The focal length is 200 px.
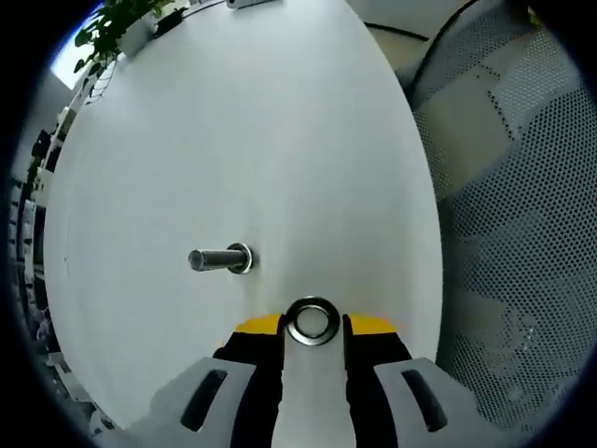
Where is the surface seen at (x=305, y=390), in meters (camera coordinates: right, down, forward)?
(-0.004, 0.132, 0.119)

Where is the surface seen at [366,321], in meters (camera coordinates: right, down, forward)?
(0.029, 0.048, 0.090)

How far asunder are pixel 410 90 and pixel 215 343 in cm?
30.5

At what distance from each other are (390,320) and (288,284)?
80 millimetres

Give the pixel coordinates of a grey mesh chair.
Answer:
(522, 233)

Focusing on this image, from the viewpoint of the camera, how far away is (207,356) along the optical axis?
0.125 meters

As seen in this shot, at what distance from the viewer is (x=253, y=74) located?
16.3cm

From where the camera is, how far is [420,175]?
0.140 m

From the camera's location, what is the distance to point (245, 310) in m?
0.131

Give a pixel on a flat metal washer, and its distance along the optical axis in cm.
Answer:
[312,321], 12.8 cm

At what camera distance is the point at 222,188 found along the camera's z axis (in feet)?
0.473

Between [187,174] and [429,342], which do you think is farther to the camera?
[187,174]

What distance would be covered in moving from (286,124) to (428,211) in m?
0.136

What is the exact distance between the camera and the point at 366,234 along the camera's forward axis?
0.136m

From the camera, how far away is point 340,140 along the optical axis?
0.146m

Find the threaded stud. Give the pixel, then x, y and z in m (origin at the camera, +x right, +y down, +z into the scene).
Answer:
(222, 259), at (-0.044, 0.016, 0.093)

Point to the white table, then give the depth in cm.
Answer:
[279,140], 14.8 cm

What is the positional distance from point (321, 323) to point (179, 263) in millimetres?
123

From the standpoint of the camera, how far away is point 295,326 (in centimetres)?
12.5

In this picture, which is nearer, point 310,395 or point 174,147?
point 310,395
